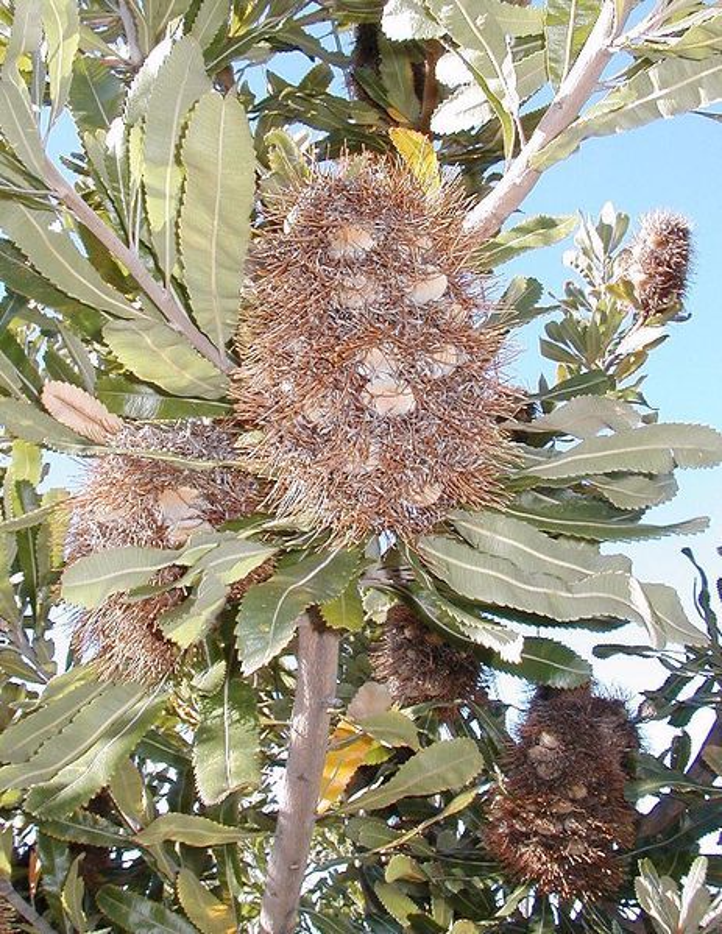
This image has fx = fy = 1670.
**Planning a pinch grasp: is the small cone located at <153, 524> narrower than the 0.05 m finger gap? True or false?**
False.

**Can you tell whether the brown seed cone located at <370, 356> is broader than 0.065 m? True or false?**
True.

**Could you estimate how far the brown seed cone located at <370, 356> is from the camera? Tell me briefly.**
The distance from the camera to the brown seed cone located at <370, 356> is 0.628 m.

**What's the depth to the small cone located at <153, 524>? Tell me briefly.**
The small cone located at <153, 524> has a depth from the camera of 0.687 m.

